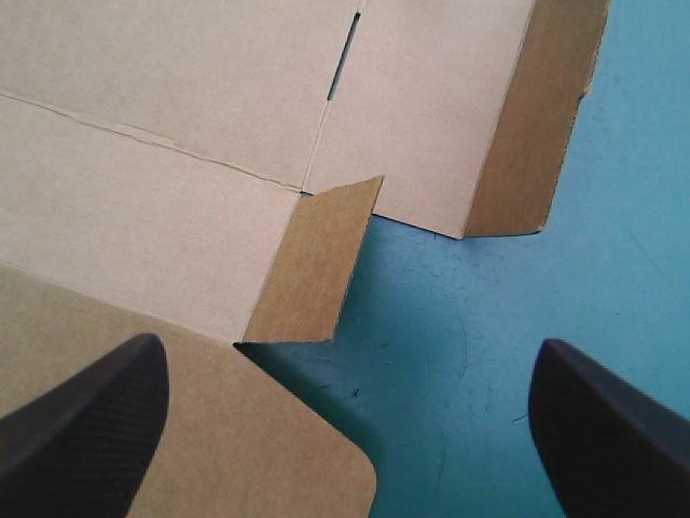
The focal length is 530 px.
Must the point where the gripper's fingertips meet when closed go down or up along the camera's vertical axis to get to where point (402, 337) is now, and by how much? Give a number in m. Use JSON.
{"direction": "down", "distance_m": 0.029}

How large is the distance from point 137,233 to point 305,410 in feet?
0.494

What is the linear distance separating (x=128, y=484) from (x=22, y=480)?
38mm

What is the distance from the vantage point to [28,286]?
33.5 cm

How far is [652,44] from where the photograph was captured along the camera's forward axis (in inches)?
12.83

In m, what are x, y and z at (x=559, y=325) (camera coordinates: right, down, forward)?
(0.125, 0.053, 0.310)

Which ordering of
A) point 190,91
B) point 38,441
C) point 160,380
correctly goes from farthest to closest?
point 190,91 → point 160,380 → point 38,441

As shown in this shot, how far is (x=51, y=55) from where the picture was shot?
1.171 feet

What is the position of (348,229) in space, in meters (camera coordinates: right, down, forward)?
(0.003, -0.002, 0.259)

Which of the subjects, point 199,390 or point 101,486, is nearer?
point 101,486

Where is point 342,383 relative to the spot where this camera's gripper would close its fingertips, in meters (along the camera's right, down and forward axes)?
(-0.002, 0.056, 0.193)

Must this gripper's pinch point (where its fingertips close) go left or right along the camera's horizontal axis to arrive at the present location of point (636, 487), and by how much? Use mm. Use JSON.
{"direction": "right", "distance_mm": 44}

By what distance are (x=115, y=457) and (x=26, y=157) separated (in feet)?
1.023

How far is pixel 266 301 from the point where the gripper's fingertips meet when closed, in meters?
0.193

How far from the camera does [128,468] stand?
0.103 metres

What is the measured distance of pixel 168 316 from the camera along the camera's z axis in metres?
0.327

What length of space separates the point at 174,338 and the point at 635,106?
0.310 metres

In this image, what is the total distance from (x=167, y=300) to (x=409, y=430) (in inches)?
6.46

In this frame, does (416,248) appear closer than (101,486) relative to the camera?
No

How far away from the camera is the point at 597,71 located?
0.327 m

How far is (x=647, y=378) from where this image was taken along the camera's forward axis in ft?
0.996

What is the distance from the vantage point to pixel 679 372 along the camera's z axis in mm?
303

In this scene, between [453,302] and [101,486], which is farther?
[453,302]

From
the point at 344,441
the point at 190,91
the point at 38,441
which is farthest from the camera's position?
the point at 190,91

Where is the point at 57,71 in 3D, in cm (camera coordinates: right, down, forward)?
(-18.9, -10.7, 35.5)

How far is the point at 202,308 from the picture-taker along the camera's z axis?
326mm

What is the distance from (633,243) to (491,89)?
0.404 ft
